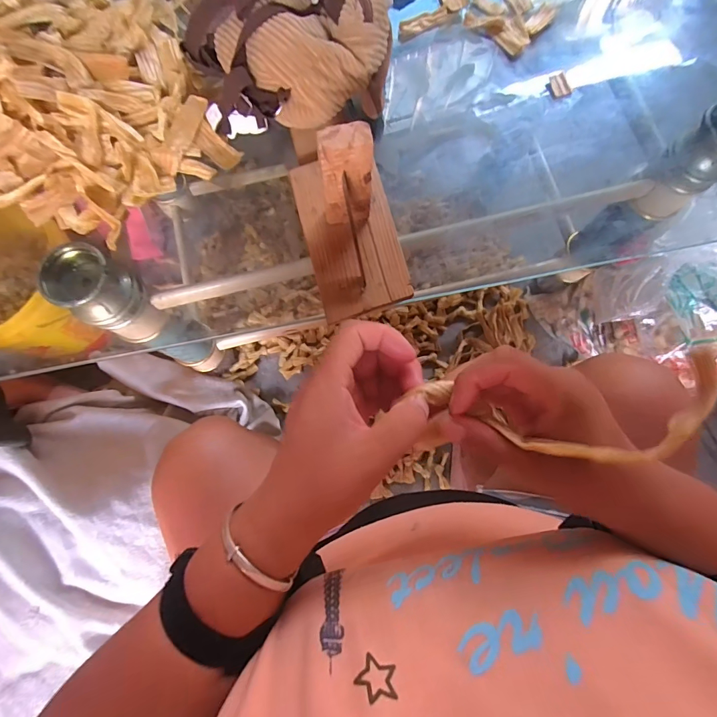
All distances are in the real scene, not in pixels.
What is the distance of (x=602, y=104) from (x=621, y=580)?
1.628 feet

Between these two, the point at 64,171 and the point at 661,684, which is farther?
the point at 64,171

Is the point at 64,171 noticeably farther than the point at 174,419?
No

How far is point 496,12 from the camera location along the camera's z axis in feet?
1.55

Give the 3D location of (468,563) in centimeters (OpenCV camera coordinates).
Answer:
(7.1, 13.1, 25.0)

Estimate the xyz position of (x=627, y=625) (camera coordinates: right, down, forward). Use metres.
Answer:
(0.136, 0.135, 0.198)

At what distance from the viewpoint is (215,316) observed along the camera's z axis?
0.81 m

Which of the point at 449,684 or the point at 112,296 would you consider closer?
the point at 449,684

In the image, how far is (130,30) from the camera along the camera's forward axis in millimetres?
423

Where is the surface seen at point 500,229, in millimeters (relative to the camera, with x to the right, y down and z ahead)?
(156, -142, 427)

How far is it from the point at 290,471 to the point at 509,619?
0.476 feet

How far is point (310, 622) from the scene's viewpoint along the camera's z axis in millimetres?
226

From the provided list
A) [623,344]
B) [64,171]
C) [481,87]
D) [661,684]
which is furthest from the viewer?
[623,344]

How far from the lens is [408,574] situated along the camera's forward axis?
251mm

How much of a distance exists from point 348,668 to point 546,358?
31.54 inches

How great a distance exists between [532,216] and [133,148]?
0.44 metres

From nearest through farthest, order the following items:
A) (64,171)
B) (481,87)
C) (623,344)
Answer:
(64,171), (481,87), (623,344)

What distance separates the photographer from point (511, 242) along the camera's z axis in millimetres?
942

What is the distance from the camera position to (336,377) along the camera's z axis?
216mm

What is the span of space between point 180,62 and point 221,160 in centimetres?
12.4

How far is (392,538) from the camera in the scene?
1.061 feet

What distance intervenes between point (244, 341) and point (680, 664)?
0.71 m

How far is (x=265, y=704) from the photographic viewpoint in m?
0.20
